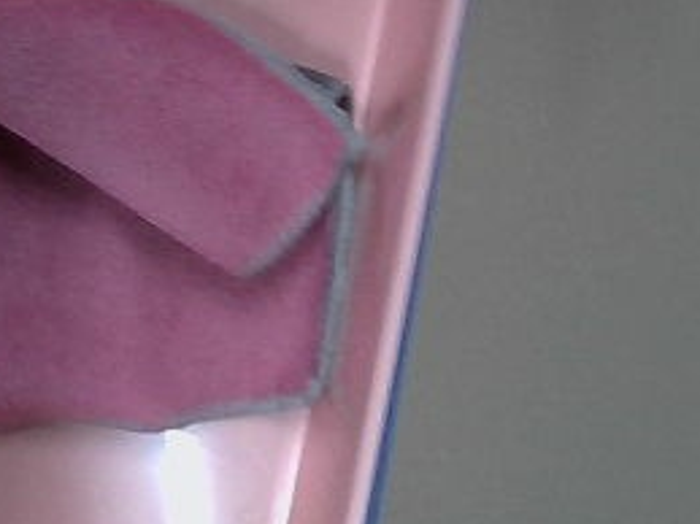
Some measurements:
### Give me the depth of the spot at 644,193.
0.401 meters

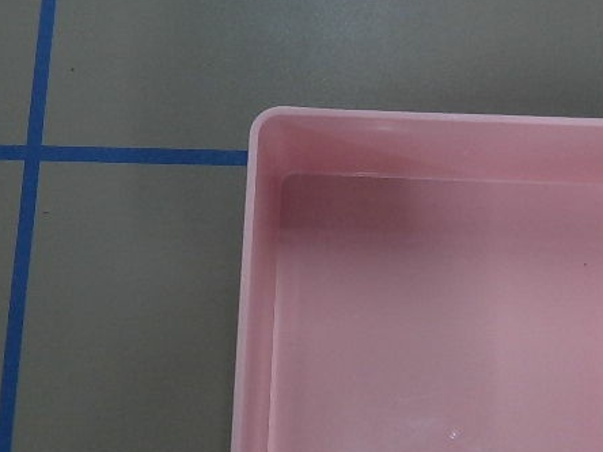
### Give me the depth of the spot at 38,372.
0.391 meters

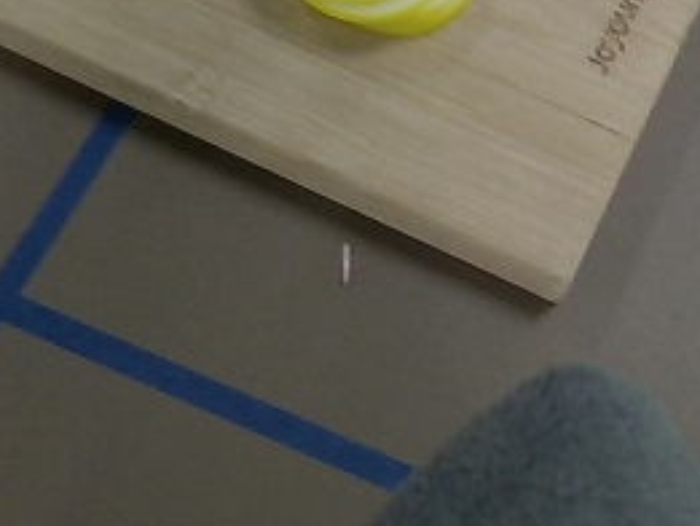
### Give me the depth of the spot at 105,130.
0.437 meters

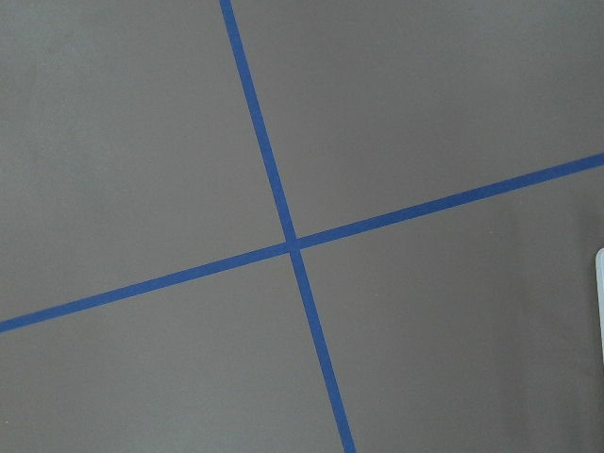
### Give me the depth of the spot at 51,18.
0.399 meters

